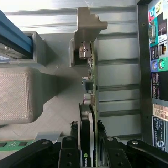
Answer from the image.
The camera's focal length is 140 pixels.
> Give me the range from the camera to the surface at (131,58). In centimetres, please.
It's 21.7 centimetres away.
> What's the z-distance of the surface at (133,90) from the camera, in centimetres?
I'd say 21.9 centimetres.
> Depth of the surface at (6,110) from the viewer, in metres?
Approximately 0.067 metres.
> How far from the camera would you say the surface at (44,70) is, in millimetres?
Roughly 205 millimetres from the viewpoint.
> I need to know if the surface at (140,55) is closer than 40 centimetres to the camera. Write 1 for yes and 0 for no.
1
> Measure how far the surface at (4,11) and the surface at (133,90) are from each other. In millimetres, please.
~229 millimetres
